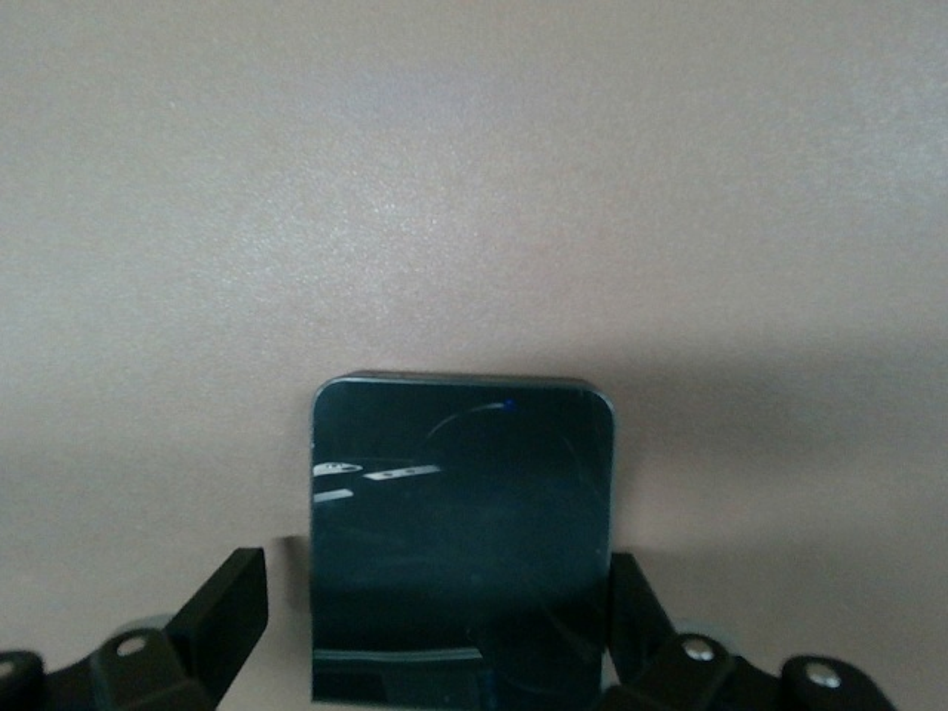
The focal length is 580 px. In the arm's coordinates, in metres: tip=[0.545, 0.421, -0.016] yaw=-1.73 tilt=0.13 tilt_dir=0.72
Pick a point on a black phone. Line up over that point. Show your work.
Black phone: pixel (459, 519)
Going straight down, the gripper lands at: (440, 566)
Gap right in the picture ≈ 0.009 m
Gap up in the picture ≈ 0.022 m
Picture right, in the arm's axes = (cos(yaw), sin(yaw)) = (cos(-1.73), sin(-1.73)) = (-0.159, -0.987)
Picture up, in the arm's axes = (-sin(yaw), cos(yaw)) = (0.987, -0.159)
Move = gap right × picture right + gap up × picture up = 0.009 × (-0.159, -0.987) + 0.022 × (0.987, -0.159) = (0.020, -0.012) m
Goal = tip + move = (0.545, 0.421) + (0.020, -0.012) = (0.565, 0.409) m
Distance to move = √(0.020² + (-0.012)²) = 0.023 m
Lined up before the move (within 0.02 m)? 0.023 ≥ 0.02, so no
